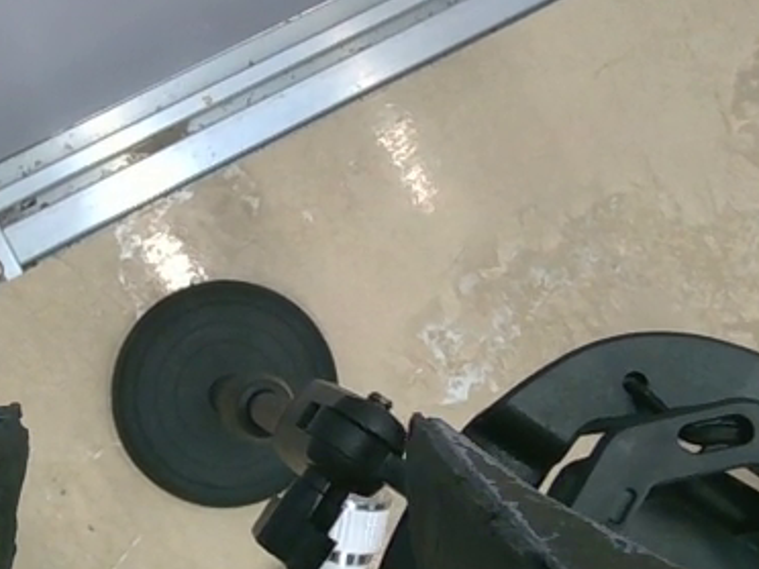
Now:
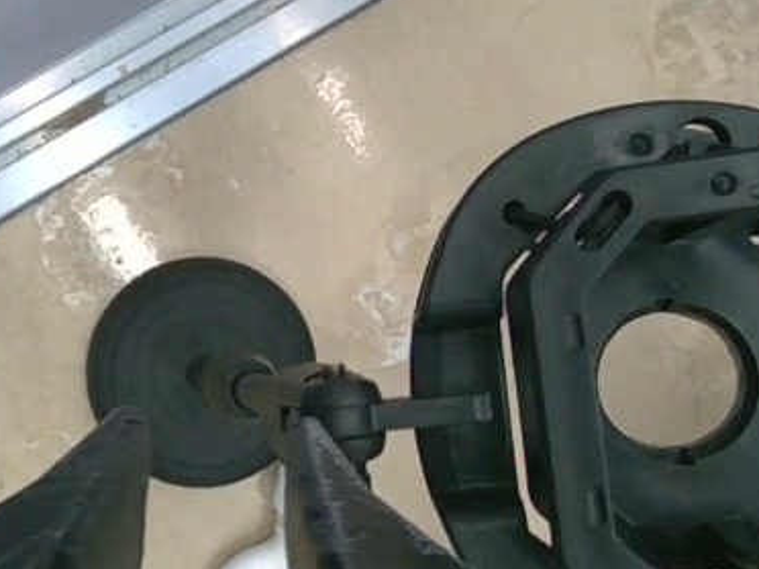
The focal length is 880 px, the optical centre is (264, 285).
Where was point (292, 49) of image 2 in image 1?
[372, 90]
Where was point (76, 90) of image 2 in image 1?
[161, 117]
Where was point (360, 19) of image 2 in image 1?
[440, 64]
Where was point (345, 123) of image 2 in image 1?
[420, 163]
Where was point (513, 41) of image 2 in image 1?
[590, 94]
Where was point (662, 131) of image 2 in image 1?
moved
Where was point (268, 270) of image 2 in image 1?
[335, 301]
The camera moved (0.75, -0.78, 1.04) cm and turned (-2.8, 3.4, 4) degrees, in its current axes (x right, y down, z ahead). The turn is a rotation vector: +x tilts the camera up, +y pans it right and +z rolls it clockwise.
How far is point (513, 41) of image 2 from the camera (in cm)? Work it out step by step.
Match in image 1: (590, 94)
Lens distortion: small
Corrected for the turn = (590, 94) rotated by (2.8, -3.4, -4) degrees = (520, 32)
Parallax in y = 32 - 41 = -9 px, too small to triangulate
Estimated depth ≈ 46.2 cm
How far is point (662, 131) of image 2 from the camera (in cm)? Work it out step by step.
Match in image 1: it moved, so can't triangulate
Estimated depth ≈ 15.6 cm
